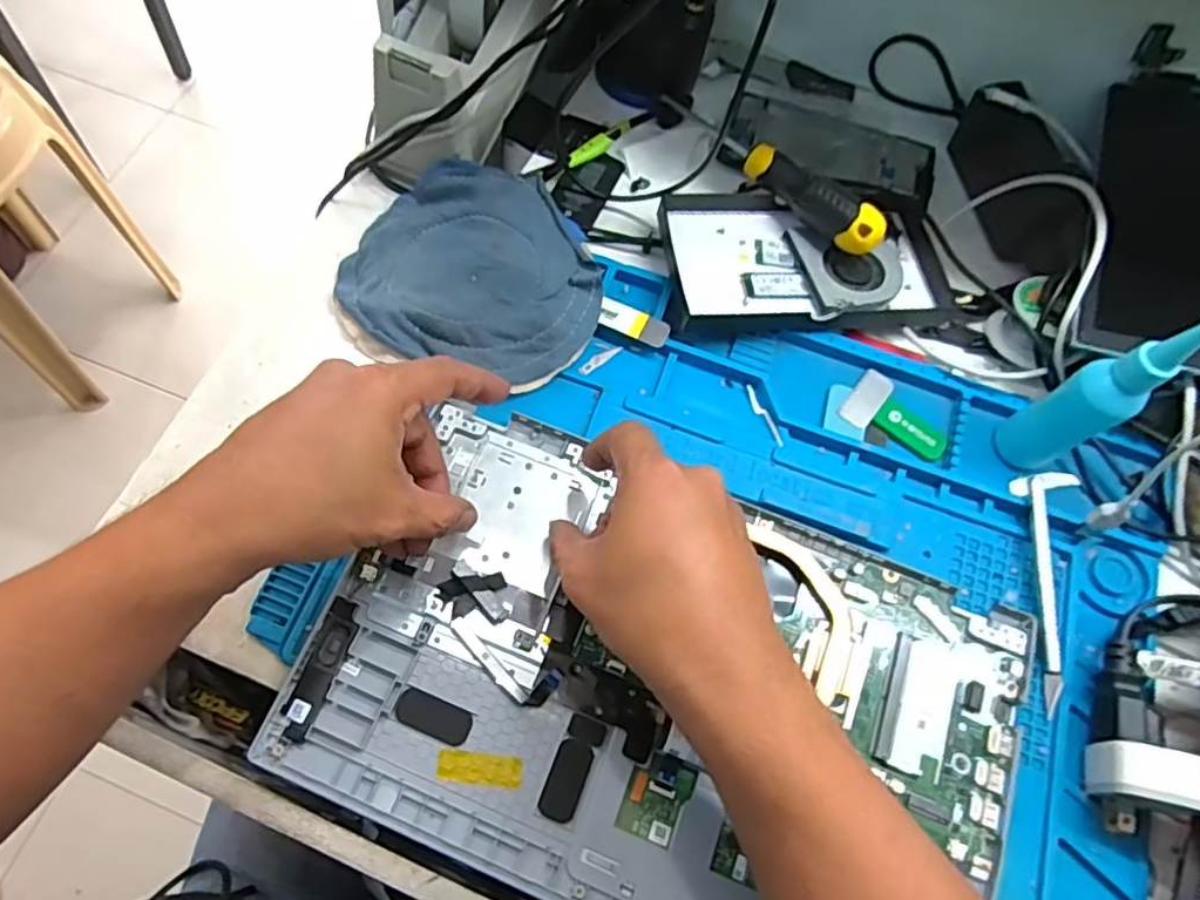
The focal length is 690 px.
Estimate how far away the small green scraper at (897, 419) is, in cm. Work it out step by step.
Edge pixels: (850, 391), (947, 448)
Actual span: about 7.1 cm
Span in the image = sqrt((947 - 850)^2 + (448 - 391)^2) = 113 px
Depth = focal length * actual span / span in the image = 690 * 7.1 / 113 = 43.4 cm
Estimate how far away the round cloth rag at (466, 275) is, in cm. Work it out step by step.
Edge pixels: (341, 260), (590, 340)
Actual span: about 16.9 cm
Span in the image = sqrt((590 - 341)^2 + (340 - 260)^2) = 262 px
Depth = focal length * actual span / span in the image = 690 * 16.9 / 262 = 44.5 cm
